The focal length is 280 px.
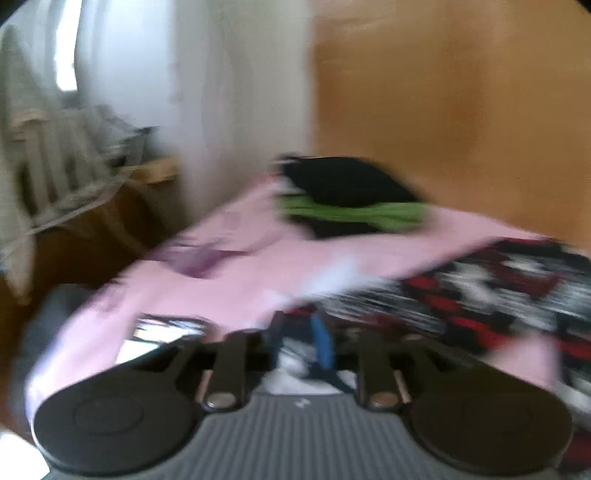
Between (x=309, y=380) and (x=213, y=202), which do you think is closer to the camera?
(x=309, y=380)

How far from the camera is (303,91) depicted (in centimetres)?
46.7

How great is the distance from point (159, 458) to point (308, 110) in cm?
55.0

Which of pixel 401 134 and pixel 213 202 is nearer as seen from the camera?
pixel 401 134

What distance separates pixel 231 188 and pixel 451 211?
1.608 feet

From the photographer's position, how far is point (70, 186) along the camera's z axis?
32.0 centimetres

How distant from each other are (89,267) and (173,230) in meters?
0.205

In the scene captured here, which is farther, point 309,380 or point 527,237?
point 527,237

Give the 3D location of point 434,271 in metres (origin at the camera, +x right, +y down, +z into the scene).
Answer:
(0.146, 0.020, 0.276)

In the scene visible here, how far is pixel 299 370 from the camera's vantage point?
179 millimetres

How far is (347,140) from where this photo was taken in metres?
0.477

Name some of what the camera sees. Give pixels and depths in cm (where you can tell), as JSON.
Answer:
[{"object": "wooden wardrobe panel", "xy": [442, 110], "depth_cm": 37.7}, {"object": "radiator", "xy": [55, 167]}]

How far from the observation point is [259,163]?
594 mm

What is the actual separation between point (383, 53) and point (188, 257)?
0.440 meters

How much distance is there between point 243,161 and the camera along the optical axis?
0.608 metres

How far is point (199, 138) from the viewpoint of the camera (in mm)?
516

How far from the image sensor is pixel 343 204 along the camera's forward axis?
33.4 centimetres

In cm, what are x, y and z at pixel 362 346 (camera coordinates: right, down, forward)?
(2.0, 3.0, 8.4)
